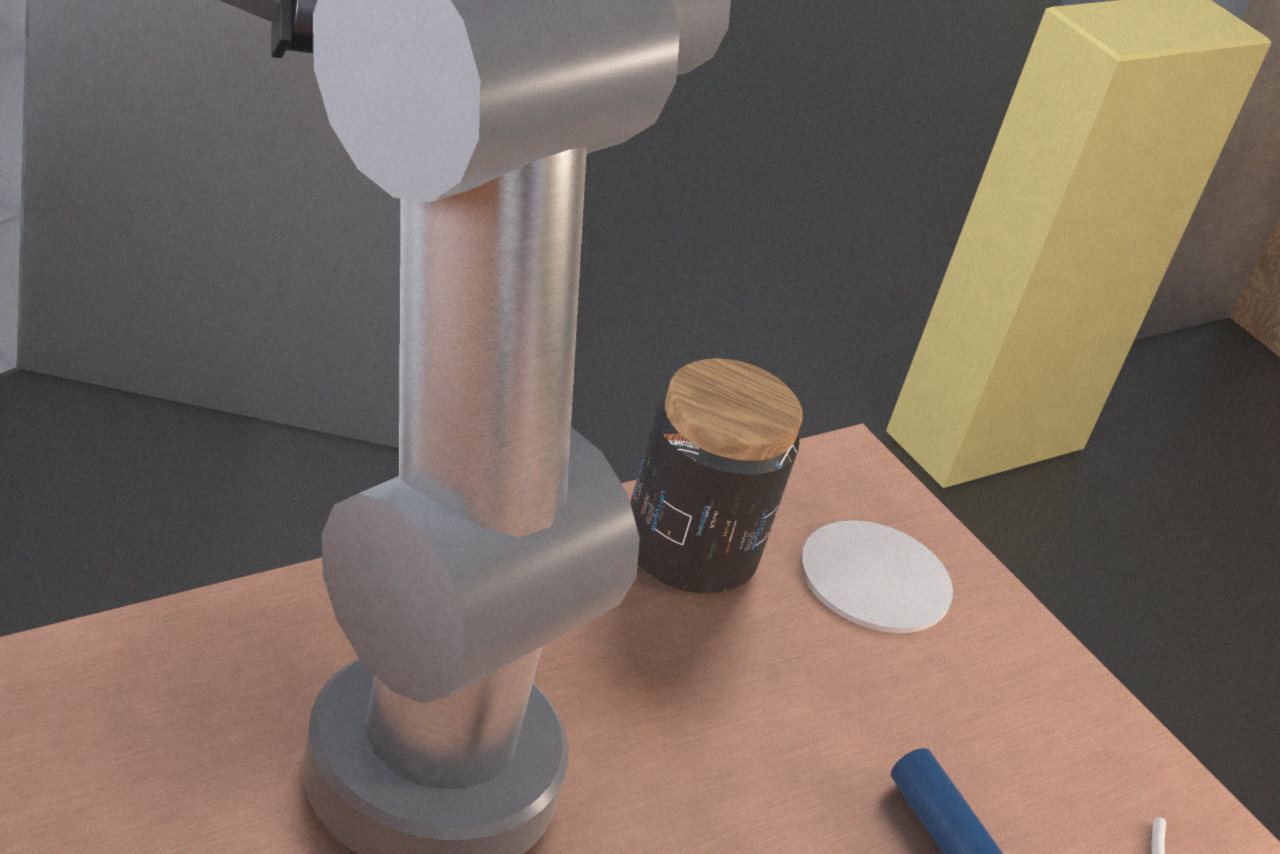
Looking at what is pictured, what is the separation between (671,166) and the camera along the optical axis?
277.0 centimetres

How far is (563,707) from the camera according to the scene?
0.98 m

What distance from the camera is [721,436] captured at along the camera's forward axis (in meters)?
1.00

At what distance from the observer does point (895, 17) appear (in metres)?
3.37

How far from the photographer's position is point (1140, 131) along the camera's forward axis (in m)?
2.04

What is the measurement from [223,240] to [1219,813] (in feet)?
4.18

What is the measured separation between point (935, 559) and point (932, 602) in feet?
0.13

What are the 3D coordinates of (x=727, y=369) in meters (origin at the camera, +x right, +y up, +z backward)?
(0.048, 0.032, -1.050)

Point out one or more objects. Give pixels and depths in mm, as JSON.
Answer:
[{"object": "jar", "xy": [714, 474], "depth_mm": 1013}]

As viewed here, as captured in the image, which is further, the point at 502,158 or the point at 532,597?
the point at 532,597

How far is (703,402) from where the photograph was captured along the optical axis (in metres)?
1.02

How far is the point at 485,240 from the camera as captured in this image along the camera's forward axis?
722 millimetres

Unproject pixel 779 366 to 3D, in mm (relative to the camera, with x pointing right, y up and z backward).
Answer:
(178, 77, -2423)

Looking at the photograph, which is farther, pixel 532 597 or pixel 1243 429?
pixel 1243 429

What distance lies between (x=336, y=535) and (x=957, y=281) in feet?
4.88

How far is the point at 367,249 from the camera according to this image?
1971 millimetres

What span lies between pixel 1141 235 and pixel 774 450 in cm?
128.9

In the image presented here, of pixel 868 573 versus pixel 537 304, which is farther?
pixel 868 573
